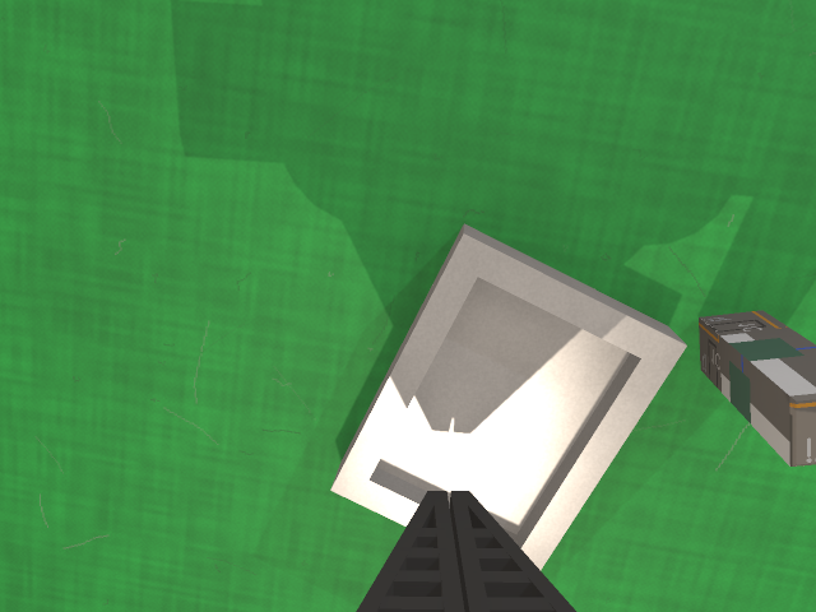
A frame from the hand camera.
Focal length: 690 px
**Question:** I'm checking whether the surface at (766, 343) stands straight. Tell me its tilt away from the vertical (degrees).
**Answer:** 0°

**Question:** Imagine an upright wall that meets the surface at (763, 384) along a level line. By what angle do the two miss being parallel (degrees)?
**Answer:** 0°

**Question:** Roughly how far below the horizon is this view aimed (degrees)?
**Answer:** 74°

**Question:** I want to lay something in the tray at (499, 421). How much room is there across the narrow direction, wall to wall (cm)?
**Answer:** 4.4 cm

